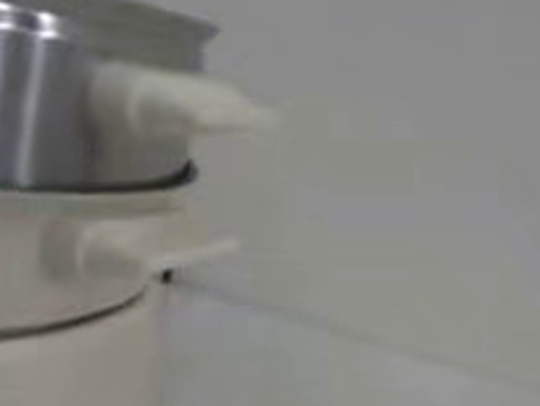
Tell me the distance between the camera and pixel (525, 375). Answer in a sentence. That's 685 mm.
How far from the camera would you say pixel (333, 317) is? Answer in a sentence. It's about 730 mm away.
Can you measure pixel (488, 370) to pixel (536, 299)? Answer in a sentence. That's roughly 72 mm.
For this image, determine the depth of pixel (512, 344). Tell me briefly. Close to 687 mm.
